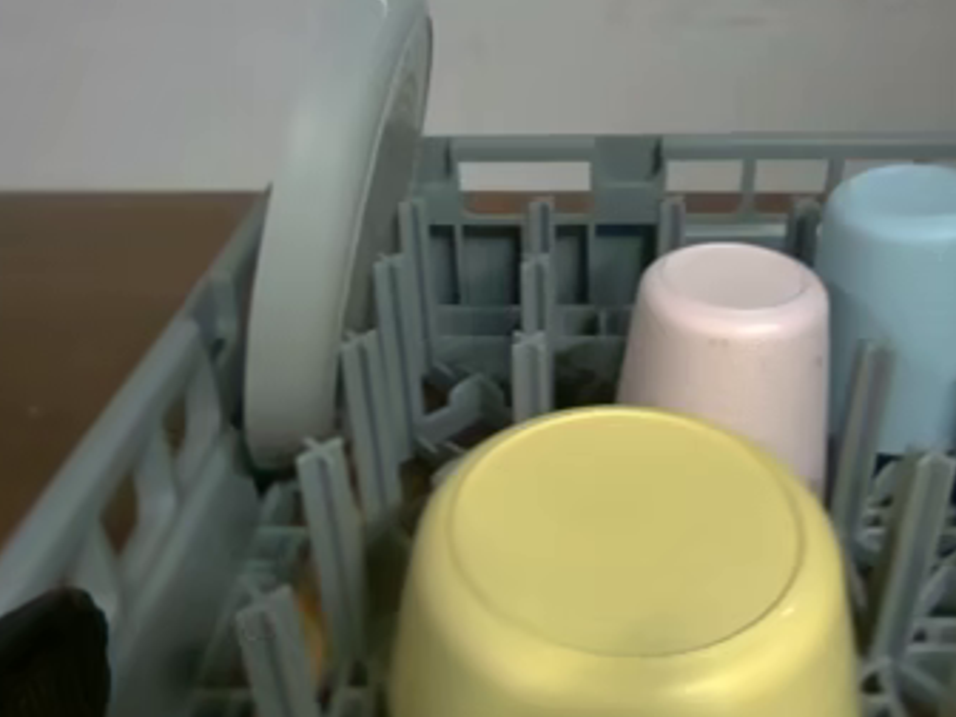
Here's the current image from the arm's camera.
Operator: Looking down from my wrist, is the bowl located at <621, 604> off to my left? True or false?
Robot: False
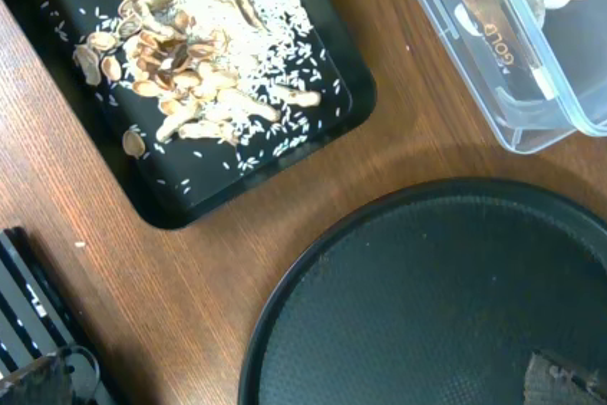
Operator: Looking down from my wrist, is the flat black tray located at <323, 125> off to my left? True or false?
Robot: False
